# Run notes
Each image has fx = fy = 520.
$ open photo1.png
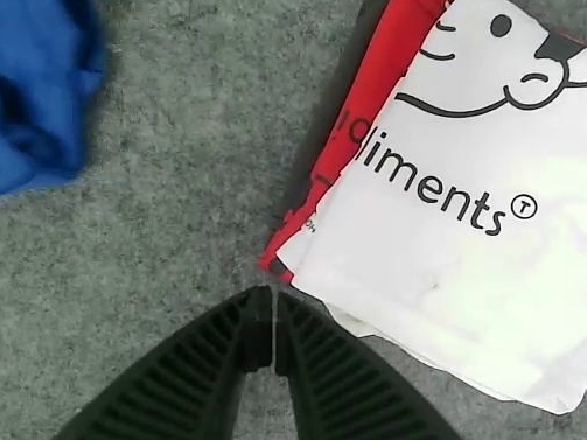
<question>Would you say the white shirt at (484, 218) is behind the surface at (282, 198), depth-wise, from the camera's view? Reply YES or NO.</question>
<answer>NO</answer>
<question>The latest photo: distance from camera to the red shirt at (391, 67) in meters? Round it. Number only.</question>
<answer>0.25</answer>
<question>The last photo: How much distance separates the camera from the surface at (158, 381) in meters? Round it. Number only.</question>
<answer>0.10</answer>
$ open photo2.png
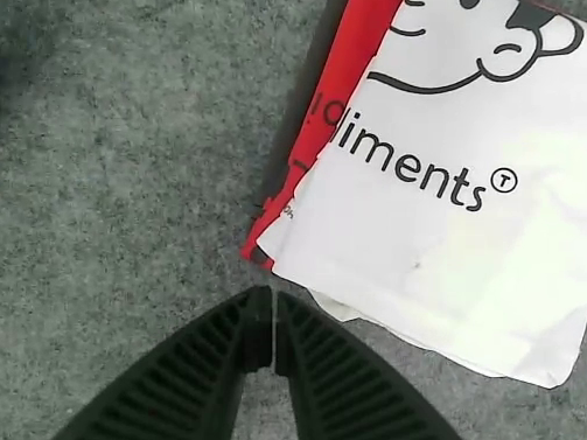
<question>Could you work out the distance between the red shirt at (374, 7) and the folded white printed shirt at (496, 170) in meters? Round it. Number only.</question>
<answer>0.10</answer>
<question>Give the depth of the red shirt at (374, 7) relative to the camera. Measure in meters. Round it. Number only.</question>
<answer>0.25</answer>
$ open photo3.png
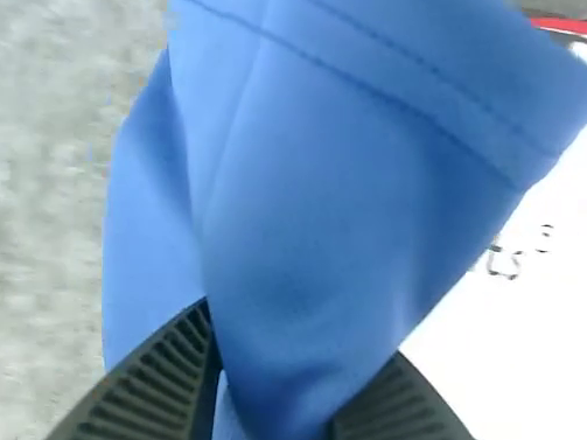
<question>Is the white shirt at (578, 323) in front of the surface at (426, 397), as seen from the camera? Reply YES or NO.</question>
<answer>NO</answer>
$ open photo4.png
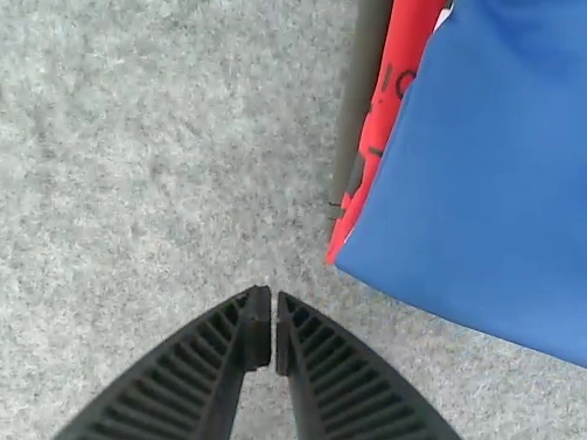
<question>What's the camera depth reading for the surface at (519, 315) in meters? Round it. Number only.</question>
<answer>0.19</answer>
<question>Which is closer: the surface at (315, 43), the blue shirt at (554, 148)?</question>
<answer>blue shirt at (554, 148)</answer>
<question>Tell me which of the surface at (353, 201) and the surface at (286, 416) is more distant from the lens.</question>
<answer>surface at (286, 416)</answer>
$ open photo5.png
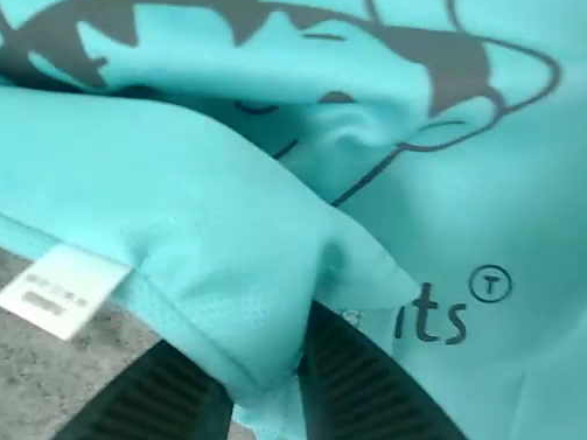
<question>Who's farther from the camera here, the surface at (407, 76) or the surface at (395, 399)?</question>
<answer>surface at (407, 76)</answer>
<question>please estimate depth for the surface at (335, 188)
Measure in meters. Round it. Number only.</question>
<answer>0.13</answer>
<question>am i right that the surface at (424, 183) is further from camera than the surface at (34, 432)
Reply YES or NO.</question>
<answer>NO</answer>
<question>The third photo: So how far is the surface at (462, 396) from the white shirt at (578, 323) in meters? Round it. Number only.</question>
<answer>0.05</answer>
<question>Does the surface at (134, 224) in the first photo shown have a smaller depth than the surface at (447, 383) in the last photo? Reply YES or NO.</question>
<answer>NO</answer>
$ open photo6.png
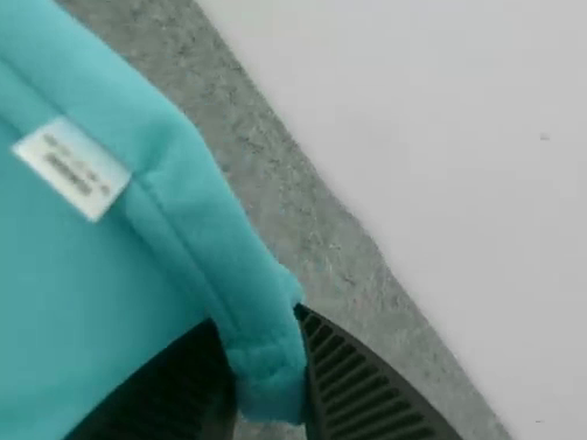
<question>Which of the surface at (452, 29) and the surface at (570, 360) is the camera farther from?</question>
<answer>surface at (570, 360)</answer>
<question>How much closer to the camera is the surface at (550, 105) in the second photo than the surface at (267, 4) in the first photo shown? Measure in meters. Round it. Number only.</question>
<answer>0.04</answer>
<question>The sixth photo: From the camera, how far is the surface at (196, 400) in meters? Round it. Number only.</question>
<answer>0.09</answer>
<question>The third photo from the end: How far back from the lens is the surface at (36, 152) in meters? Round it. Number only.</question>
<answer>0.25</answer>
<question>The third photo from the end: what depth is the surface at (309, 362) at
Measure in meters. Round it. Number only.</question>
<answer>0.11</answer>
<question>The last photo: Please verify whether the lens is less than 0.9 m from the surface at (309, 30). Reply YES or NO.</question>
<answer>YES</answer>
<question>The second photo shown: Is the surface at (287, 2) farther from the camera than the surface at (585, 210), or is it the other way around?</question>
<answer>surface at (287, 2)</answer>
